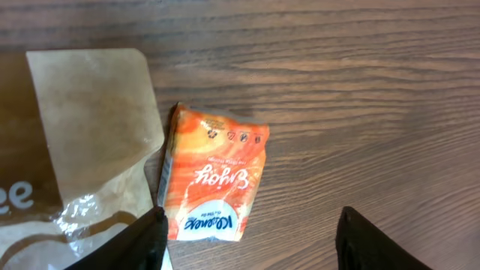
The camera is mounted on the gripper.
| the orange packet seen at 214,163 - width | 58 mm |
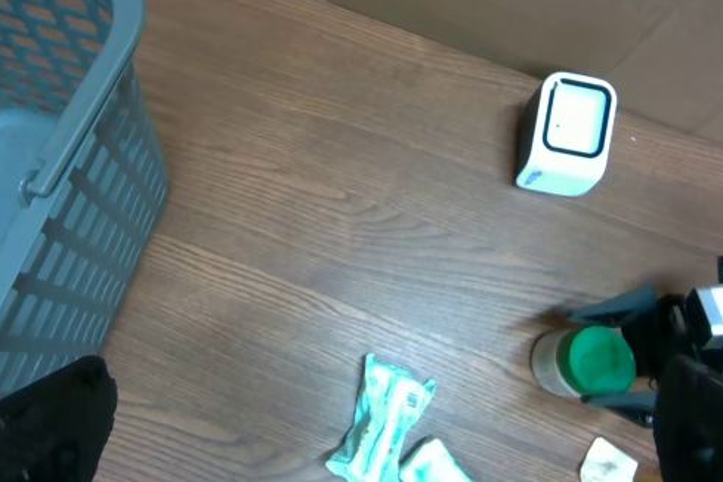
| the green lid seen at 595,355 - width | 72 mm |
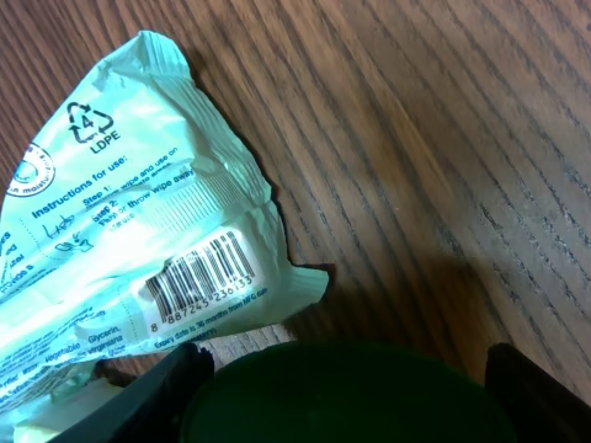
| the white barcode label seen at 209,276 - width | 15 mm |
